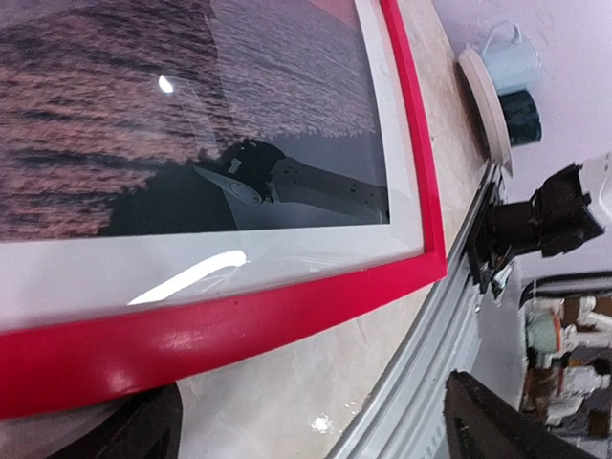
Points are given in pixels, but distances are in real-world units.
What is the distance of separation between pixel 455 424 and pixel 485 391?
18 mm

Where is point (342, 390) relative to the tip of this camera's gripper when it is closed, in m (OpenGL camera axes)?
(0.017, -0.032, -0.066)

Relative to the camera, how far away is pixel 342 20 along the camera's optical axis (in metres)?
0.201

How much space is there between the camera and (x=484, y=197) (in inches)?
16.16

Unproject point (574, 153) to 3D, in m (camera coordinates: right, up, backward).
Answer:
(0.459, 0.132, -0.443)

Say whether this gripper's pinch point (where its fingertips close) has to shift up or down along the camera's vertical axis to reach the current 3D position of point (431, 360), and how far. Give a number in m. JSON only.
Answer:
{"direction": "down", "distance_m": 0.051}

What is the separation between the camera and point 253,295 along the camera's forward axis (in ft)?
0.387

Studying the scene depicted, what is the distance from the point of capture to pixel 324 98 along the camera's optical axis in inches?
6.81

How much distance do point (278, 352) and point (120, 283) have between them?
7.1 cm

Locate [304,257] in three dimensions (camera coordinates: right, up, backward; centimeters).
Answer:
(-0.1, -1.2, -14.7)

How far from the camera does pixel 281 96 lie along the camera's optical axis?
0.149 metres

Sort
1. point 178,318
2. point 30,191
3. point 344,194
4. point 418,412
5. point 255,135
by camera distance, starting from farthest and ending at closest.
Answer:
point 418,412, point 344,194, point 255,135, point 178,318, point 30,191

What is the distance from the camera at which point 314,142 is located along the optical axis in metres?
0.162

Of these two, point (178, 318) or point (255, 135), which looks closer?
point (178, 318)

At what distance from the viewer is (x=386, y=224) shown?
20.2 centimetres

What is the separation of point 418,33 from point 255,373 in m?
0.365

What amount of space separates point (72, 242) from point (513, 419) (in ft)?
0.400

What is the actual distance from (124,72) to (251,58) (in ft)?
0.202

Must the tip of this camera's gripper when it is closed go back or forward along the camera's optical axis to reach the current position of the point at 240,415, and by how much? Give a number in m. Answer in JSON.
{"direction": "forward", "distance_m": 0.021}

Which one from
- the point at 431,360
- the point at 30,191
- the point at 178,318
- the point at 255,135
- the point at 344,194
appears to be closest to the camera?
the point at 30,191

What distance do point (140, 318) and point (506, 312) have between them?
1.747 feet

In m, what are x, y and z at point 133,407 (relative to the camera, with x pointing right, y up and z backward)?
(-0.045, -0.046, -0.071)

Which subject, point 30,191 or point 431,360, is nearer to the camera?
point 30,191

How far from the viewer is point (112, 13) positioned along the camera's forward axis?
0.087 m

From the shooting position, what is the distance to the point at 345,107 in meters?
0.187

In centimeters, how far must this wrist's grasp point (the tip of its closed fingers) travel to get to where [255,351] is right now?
2.9

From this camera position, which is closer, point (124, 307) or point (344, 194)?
point (124, 307)
